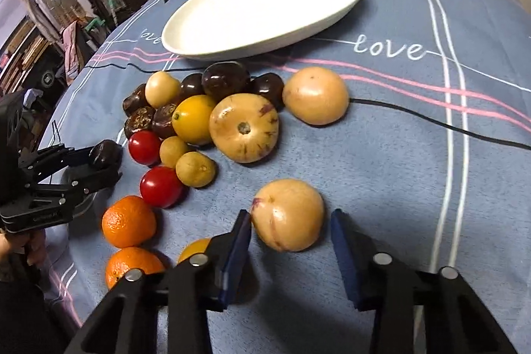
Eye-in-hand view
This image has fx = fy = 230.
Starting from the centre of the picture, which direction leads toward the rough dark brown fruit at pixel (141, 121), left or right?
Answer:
left
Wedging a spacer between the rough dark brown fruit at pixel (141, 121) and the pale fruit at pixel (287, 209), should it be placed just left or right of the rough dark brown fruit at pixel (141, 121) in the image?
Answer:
right
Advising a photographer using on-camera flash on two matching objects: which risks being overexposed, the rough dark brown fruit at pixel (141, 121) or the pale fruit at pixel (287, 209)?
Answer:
the pale fruit
